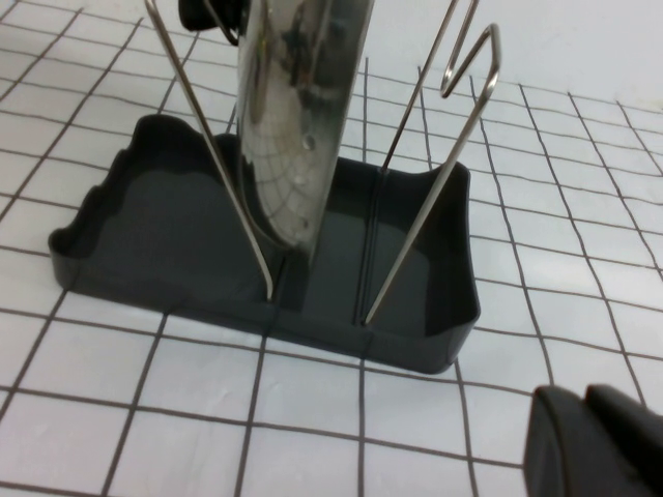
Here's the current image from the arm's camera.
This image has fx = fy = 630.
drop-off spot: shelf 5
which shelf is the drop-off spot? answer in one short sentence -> the drop-off spot is shelf 5.
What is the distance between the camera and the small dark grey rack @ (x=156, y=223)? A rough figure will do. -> 359mm
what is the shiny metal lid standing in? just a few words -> the tray with wire supports
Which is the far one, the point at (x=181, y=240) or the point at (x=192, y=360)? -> The point at (x=181, y=240)
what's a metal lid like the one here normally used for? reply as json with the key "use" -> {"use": "covering a pot or pan"}
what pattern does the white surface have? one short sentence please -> it has a grid of dark lines.
